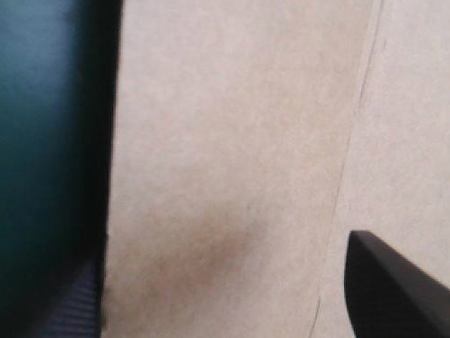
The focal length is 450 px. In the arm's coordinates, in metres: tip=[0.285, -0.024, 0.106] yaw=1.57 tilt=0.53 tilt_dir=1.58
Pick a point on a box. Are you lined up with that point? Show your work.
Box: at (229, 136)
Going straight down, the gripper lands at: (188, 226)
Offset right in the image: about 0.006 m
Offset up in the image: about 0.033 m
Image right, in the arm's axes = (cos(yaw), sin(yaw)) = (cos(1.57), sin(1.57)) = (0.001, 1.000)
Image up, in the arm's axes = (-sin(yaw), cos(yaw)) = (-1.000, 0.001)
Move = offset right * image right + offset up * image up = 0.006 * (0.001, 1.000) + 0.033 * (-1.000, 0.001) = (-0.033, 0.006) m
Goal = tip + move = (0.285, -0.024) + (-0.033, 0.006) = (0.252, -0.018) m
Distance to move = sqrt((-0.033)^2 + 0.006^2) = 0.034 m
Lined up (within 0.02 m)? 0.034 >= 0.02, so no
